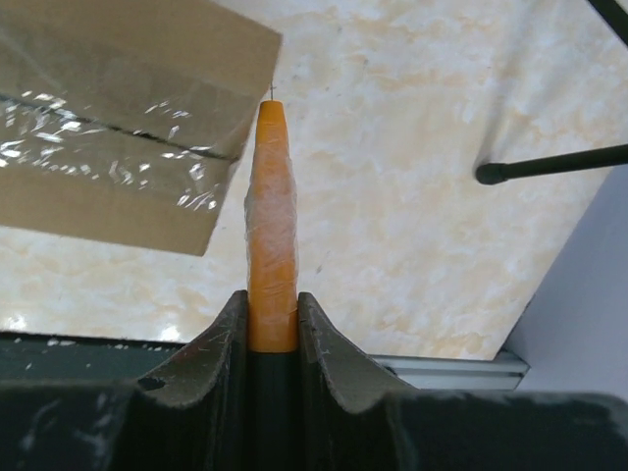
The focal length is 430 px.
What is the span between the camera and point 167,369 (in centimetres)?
7.8

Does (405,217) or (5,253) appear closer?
(5,253)

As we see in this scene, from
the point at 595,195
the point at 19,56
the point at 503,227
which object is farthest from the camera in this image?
the point at 595,195

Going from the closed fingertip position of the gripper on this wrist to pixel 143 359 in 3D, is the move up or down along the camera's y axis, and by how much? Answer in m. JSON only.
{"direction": "down", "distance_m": 0.078}

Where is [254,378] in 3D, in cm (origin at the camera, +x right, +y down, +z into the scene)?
(-1.5, 3.7, 10.8)

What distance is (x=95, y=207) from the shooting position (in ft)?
0.49

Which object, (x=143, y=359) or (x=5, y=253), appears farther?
(x=143, y=359)

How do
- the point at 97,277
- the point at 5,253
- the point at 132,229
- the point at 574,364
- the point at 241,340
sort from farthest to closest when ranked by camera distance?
the point at 574,364 > the point at 97,277 > the point at 5,253 > the point at 132,229 > the point at 241,340

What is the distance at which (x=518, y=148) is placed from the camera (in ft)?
1.27

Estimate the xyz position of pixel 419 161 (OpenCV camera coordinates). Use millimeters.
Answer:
(85, -60, 352)

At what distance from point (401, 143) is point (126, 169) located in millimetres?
238

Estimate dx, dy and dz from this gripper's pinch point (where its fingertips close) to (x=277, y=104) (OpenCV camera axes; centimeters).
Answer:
(-0.1, -7.1, 1.3)

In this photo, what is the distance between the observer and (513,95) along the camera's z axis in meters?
0.36

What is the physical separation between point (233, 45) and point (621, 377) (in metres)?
0.53

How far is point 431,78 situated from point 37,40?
26.8 cm

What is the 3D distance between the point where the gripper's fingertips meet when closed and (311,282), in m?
0.22

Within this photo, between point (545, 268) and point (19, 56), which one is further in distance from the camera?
point (545, 268)

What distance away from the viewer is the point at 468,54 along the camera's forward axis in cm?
32.5

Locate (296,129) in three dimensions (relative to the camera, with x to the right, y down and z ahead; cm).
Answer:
(-1.2, -7.5, 29.8)

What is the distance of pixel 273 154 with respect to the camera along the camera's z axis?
15.0cm

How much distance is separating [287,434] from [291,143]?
231 millimetres

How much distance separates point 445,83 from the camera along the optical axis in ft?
1.08

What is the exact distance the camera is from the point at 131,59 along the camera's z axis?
136mm

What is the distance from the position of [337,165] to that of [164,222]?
0.601 feet

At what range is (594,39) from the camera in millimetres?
366

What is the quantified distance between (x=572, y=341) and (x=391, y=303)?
26.1cm

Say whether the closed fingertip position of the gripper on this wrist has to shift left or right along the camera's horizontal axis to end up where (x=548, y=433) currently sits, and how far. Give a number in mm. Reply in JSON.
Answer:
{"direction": "right", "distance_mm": 30}
